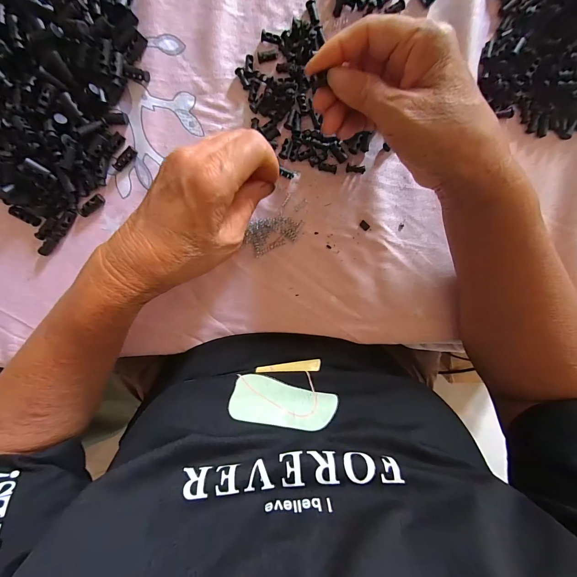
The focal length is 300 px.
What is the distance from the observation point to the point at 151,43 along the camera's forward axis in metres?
0.26

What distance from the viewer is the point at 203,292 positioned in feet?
0.95

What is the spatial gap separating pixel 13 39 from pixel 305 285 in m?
0.31

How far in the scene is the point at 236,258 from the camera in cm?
28.4

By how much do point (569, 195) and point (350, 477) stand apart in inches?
11.94

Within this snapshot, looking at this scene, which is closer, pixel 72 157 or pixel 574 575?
pixel 574 575

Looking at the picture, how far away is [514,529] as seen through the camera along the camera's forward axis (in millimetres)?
165

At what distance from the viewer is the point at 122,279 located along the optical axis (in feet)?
0.64

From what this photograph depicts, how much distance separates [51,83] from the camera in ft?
0.80

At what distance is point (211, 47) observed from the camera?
255mm

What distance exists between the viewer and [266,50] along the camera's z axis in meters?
0.26

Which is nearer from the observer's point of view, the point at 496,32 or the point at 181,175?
the point at 181,175

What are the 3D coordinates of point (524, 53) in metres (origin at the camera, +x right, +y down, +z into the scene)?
(0.193, -0.192, 0.245)

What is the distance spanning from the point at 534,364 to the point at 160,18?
1.371 feet

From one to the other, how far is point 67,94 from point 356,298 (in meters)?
0.30

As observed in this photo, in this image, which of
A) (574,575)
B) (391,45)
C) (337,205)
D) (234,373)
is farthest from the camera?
(337,205)

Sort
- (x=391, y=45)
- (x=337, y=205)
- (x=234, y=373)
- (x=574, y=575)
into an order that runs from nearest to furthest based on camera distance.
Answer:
1. (x=574, y=575)
2. (x=391, y=45)
3. (x=234, y=373)
4. (x=337, y=205)

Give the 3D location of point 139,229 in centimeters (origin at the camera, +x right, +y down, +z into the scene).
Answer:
(-9.6, -3.8, 19.3)

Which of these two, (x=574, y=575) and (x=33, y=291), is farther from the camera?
(x=33, y=291)

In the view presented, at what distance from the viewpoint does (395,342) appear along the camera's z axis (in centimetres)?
29.4

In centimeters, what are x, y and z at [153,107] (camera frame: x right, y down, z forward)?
(-11.9, -16.0, 26.5)

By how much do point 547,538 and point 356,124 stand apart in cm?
28.3

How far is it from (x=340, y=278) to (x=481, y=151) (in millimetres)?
144
